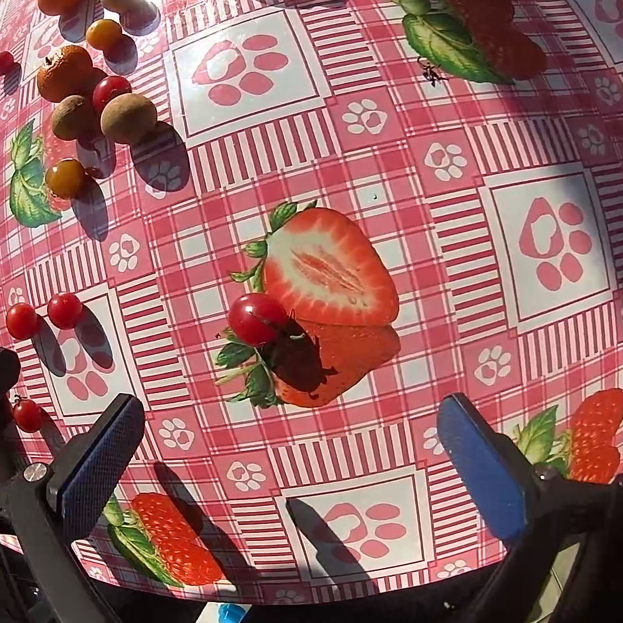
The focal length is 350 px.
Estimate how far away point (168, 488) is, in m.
0.16
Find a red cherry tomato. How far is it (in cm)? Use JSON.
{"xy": [258, 318], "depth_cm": 13.2}
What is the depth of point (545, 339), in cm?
13.2
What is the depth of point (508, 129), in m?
0.13
